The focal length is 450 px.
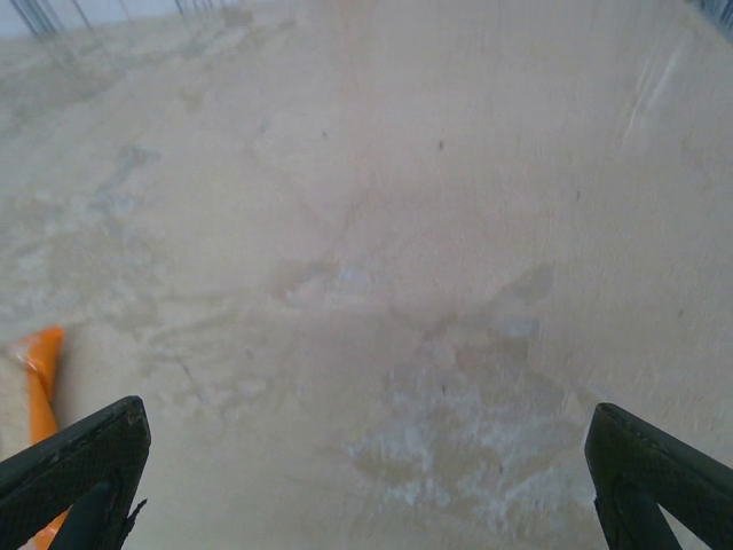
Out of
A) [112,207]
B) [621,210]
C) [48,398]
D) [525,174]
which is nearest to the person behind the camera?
[48,398]

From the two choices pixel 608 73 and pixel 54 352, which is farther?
pixel 608 73

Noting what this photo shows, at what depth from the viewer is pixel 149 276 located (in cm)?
22.3

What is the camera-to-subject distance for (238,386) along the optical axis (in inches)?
7.22

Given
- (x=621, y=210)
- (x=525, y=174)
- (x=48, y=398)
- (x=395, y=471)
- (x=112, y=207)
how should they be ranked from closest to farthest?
(x=395, y=471) → (x=48, y=398) → (x=621, y=210) → (x=525, y=174) → (x=112, y=207)

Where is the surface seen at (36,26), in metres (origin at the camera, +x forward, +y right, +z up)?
(0.399, -0.292, 0.218)

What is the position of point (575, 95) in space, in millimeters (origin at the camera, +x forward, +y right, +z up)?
(266, 126, 105)

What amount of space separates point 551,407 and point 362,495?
0.075 metres

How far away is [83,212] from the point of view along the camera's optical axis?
0.256 meters

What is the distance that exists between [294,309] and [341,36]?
0.237 metres

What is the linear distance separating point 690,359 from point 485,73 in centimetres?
20.5

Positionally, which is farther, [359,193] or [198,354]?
[359,193]

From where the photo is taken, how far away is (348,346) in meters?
0.188

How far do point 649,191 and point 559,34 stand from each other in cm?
15.1

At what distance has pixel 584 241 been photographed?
205mm

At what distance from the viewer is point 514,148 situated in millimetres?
245

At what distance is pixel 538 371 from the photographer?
17.3 centimetres

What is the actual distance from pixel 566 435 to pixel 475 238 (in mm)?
94

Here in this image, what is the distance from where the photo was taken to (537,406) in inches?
6.50

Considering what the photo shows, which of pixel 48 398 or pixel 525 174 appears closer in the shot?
pixel 48 398

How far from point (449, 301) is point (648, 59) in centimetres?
21.8

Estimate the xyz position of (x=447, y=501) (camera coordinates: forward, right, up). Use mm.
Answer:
(151, 28, -77)

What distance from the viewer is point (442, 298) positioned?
0.644 feet
